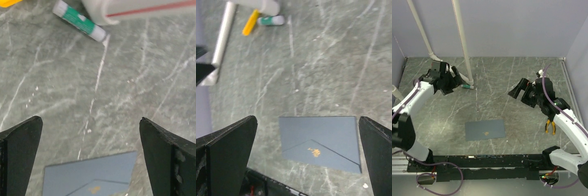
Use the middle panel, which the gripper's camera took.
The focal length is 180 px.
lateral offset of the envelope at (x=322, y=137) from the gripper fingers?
Right by 22 millimetres

